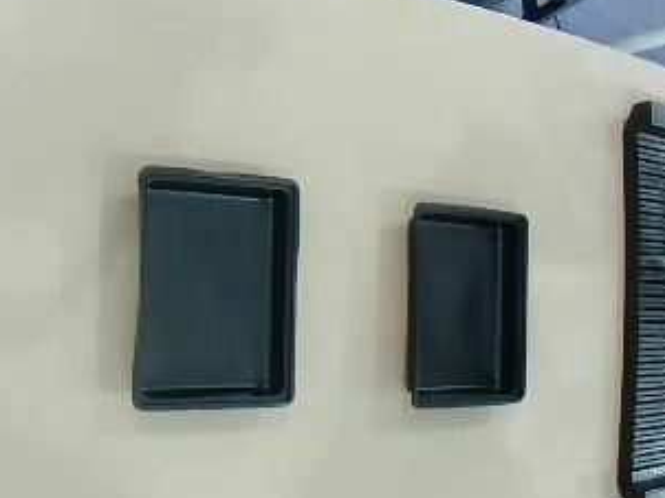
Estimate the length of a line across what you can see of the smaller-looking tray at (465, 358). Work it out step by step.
Actual span ≈ 19.0 cm
Edge pixels: (465, 407), (469, 209)
Span in the image = √((469 − 465)² + (407 − 209)²) = 198 px
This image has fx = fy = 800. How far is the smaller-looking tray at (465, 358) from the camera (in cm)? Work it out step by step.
Depth = focal length × actual span ÷ span in the image = 800 × 19.0 ÷ 198 = 76.8 cm
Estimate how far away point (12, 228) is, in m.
0.58
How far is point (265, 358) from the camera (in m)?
0.68
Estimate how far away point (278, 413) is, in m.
0.69
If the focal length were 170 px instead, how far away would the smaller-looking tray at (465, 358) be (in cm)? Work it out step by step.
Depth = focal length × actual span ÷ span in the image = 170 × 19.0 ÷ 198 = 16.3 cm
